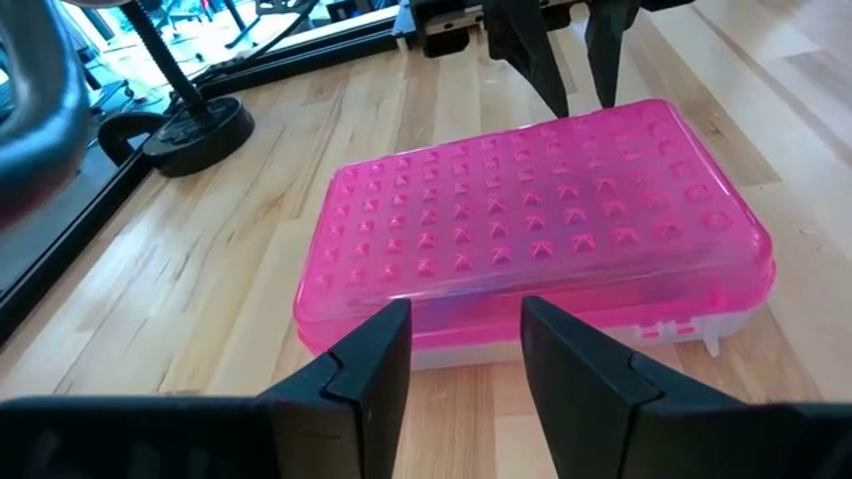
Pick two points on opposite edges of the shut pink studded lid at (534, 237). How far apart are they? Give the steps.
Physical size ≈ 19.9 cm
Edge pixels: (300, 284), (739, 197)
Apparent size = √((739 − 300)² + (284 − 197)²) = 448 px
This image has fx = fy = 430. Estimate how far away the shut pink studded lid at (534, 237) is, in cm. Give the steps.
Depth = focal length × physical size / apparent size = 430 × 19.9 / 448 = 19.1 cm
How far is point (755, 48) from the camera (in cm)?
35.9
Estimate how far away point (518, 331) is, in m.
0.18
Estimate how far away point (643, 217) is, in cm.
18.1
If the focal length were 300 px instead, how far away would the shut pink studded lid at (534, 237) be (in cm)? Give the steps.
Depth = focal length × physical size / apparent size = 300 × 19.9 / 448 = 13.3 cm
